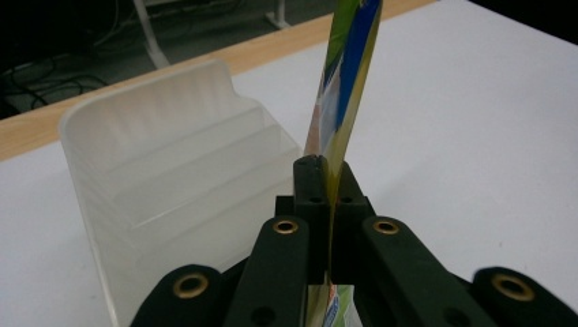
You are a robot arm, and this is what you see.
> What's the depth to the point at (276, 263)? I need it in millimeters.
60 mm from the camera.
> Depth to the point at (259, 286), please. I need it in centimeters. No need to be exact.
The camera is 5 cm from the point at (259, 286).
